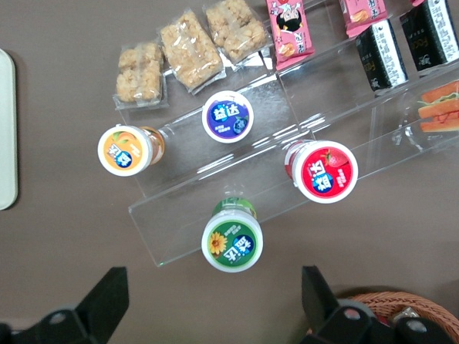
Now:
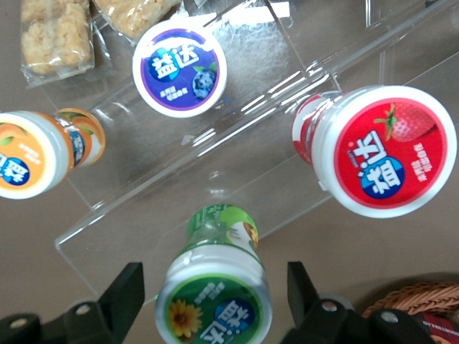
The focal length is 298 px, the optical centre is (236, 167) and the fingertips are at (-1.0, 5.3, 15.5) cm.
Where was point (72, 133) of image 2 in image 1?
[153, 142]
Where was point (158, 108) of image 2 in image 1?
[212, 135]
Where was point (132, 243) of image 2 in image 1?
[177, 215]
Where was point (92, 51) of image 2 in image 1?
[160, 91]
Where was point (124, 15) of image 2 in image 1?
[187, 72]
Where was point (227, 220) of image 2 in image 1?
[241, 204]
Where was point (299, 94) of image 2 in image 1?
[292, 138]
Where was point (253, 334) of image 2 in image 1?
[251, 257]
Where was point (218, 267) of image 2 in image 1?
[239, 217]
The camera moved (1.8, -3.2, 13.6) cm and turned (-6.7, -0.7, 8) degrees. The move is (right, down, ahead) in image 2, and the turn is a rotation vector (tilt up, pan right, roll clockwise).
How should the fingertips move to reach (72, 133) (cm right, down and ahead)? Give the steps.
Match in image 1: (153, 142)
Lens distortion: small
With the camera's turn undone = (153, 142) rotated by (6.7, 0.7, -8) degrees = (151, 118)
Shift in x = 151 - 72 = 79 px
Pixels from centre = 151 - 236 = -85 px
Depth = (focal length * move right - pixels from centre * move ahead) / shift = (298 * 1.8 - (-85) * 13.6) / 79 = (536.4 - (-1156)) / 79 = 1692.4 / 79 = 21.4 cm
Right of the camera ~ -11.9 cm
Down from the camera ~ -2.4 cm
Offset = (right, down, depth) - fingertips = (-11.9, -2.4, 21.4) - (-1.0, 5.3, 15.5) = (-10.9, -7.7, 5.9) cm
Between the fingers? no
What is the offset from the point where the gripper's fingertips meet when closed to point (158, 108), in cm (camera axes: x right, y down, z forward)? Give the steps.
Match in image 1: (212, 135)
Lens distortion: small
With the camera's turn undone = (212, 135) rotated by (6.7, 0.7, -8) degrees = (208, 103)
Shift in x = 208 - 158 = 50 px
Pixels from centre = 208 - 236 = -28 px
Depth = (focal length * move right - pixels from centre * move ahead) / shift = (298 * 1.8 - (-28) * 13.6) / 50 = (536.4 - (-380.8)) / 50 = 917.2 / 50 = 18.3 cm
Right of the camera = (x - centre x) * depth / focal length = (158 - 236) * 18.3 / 298 = -4.8 cm
Down from the camera = (y - centre y) * depth / focal length = (108 - 167) * 18.3 / 298 = -3.6 cm
Offset = (right, down, depth) - fingertips = (-4.8, -3.6, 18.3) - (-1.0, 5.3, 15.5) = (-3.8, -8.9, 2.8) cm
Between the fingers? no
